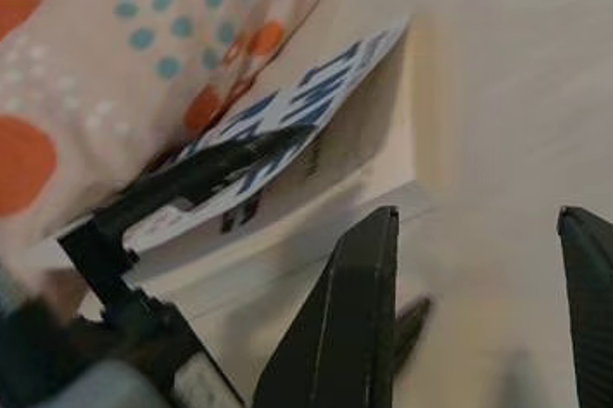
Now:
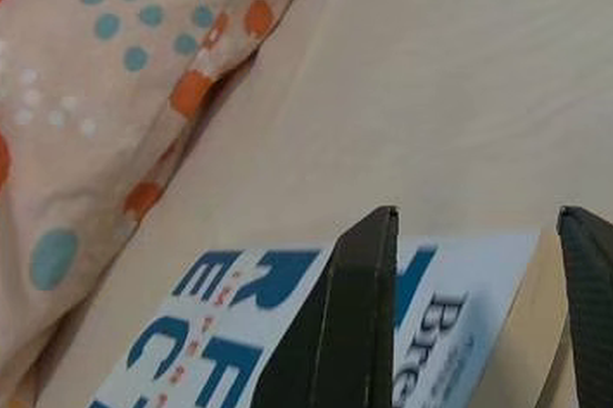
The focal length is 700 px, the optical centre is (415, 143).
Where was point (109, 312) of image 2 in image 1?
hidden
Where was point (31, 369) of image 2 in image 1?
hidden
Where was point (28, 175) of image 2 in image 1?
[67, 175]
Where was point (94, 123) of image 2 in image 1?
[127, 128]
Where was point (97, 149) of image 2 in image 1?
[130, 152]
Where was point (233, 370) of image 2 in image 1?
hidden
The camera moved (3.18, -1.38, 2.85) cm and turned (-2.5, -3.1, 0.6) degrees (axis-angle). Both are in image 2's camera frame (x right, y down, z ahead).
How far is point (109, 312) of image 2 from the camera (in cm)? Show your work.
Match in image 1: hidden, so can't triangulate
Depth by eye ≈ 34.5 cm
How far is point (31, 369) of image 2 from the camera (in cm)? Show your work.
Match in image 1: hidden, so can't triangulate
Depth by eye ≈ 35.2 cm
